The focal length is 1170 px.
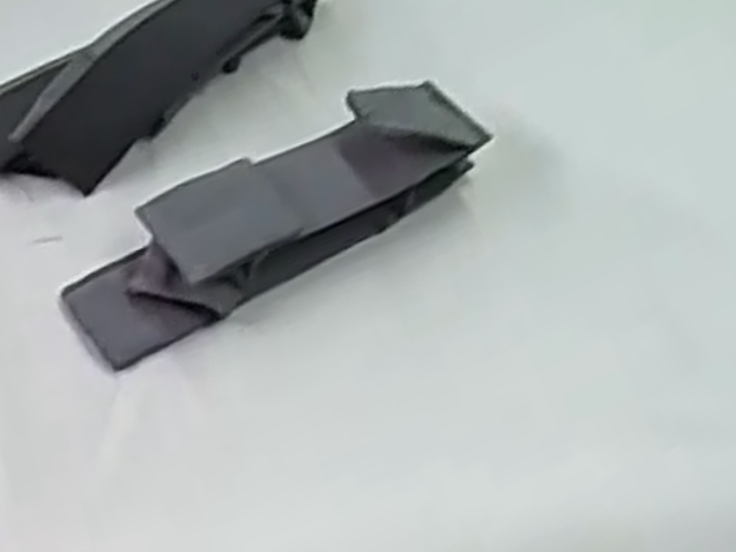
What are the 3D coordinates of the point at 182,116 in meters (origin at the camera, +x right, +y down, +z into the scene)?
(-0.085, -0.074, 0.532)

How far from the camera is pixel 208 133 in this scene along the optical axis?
54.1 cm

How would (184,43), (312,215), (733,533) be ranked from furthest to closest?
1. (184,43)
2. (312,215)
3. (733,533)

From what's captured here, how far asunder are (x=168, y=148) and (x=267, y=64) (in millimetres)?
81

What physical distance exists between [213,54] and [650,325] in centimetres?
22.9

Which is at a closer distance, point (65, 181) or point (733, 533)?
point (733, 533)

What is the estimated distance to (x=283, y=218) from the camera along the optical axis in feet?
1.522

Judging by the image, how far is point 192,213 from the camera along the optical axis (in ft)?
1.500

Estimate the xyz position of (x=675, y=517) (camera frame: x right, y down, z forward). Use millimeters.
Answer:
(106, 83, 420)

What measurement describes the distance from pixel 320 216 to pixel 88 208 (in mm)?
105

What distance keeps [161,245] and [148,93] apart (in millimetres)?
93

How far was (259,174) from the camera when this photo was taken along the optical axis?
0.474 meters

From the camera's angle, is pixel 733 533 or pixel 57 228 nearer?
pixel 733 533

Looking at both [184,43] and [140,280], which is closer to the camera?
[140,280]

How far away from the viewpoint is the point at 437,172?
19.65 inches

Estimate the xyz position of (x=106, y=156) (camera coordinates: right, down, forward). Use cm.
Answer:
(-11.5, -5.2, 50.4)

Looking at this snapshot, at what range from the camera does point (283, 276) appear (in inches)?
18.84

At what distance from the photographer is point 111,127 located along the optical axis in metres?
0.506

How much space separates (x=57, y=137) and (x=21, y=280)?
0.071 m

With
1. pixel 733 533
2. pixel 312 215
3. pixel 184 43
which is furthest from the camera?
pixel 184 43

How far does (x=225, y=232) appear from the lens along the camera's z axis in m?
0.456

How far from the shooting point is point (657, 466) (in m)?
0.430

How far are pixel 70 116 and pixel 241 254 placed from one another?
111 mm
